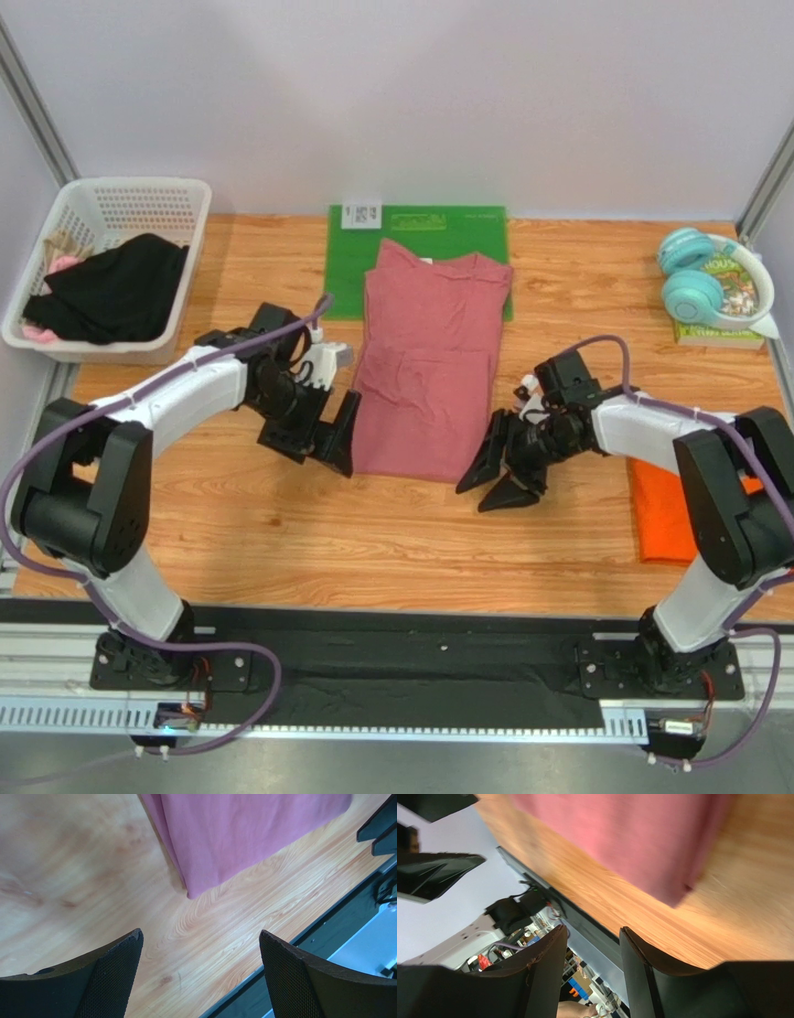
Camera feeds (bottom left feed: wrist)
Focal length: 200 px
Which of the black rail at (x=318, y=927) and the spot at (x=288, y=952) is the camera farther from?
the black rail at (x=318, y=927)
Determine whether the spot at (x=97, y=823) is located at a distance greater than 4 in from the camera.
yes
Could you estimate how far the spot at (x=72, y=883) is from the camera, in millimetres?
155 mm
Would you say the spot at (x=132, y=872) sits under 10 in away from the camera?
yes
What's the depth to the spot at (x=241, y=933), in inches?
10.8 in
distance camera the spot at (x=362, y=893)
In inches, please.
15.2 in
